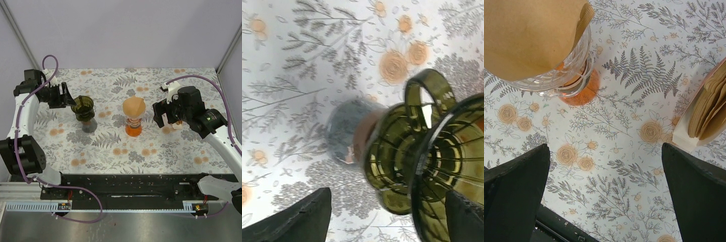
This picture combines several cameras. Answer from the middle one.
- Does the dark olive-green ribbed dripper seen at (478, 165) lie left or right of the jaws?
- right
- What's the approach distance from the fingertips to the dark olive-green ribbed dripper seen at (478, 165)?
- roughly 0.057 m
